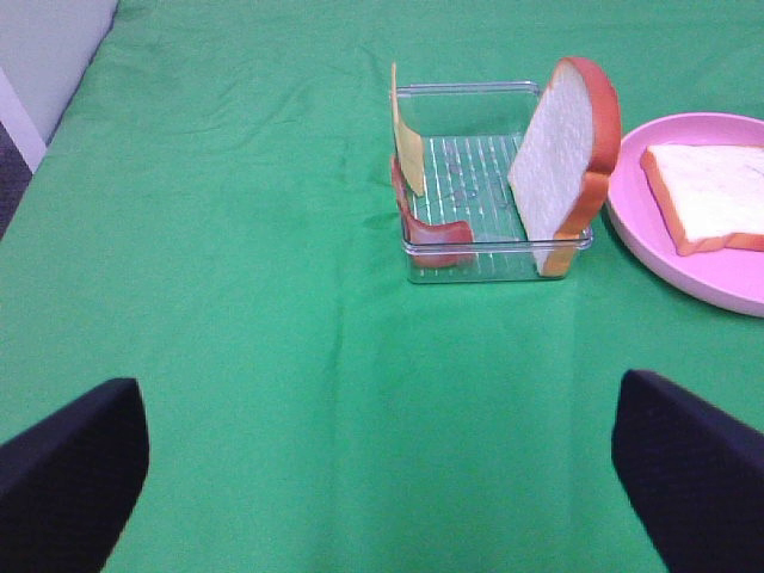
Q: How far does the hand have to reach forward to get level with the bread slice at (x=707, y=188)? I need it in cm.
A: 35.2
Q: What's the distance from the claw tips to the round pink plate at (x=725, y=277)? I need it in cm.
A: 41.4
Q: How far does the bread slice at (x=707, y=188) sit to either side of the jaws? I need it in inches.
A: right 10.3
